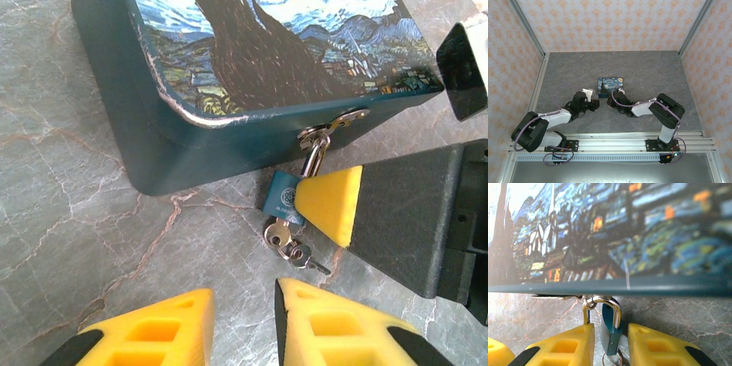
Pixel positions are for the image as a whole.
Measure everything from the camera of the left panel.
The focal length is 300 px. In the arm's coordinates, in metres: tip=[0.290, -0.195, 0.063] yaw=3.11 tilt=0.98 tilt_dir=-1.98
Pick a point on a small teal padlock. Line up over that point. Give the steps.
Small teal padlock: pixel (280, 200)
Spot straight below the gripper: (188, 302)
Error right in the image ~ 0.041 m
Error up in the image ~ 0.051 m
Image right, in the arm's axes = (cos(yaw), sin(yaw)) = (cos(3.11), sin(3.11)) = (-1.000, 0.032)
Image up, in the arm's axes = (-sin(yaw), cos(yaw)) = (-0.032, -1.000)
Move = error right * image right + error up * image up = 0.041 * (-1.000, 0.032) + 0.051 * (-0.032, -1.000) = (-0.043, -0.050) m
Target = tip + move = (0.290, -0.195) + (-0.043, -0.050) = (0.247, -0.245) m
Distance to move = sqrt((-0.043)**2 + (-0.050)**2) = 0.066 m
Lined up before moving (within 0.02 m)? 0.066 >= 0.02, so no
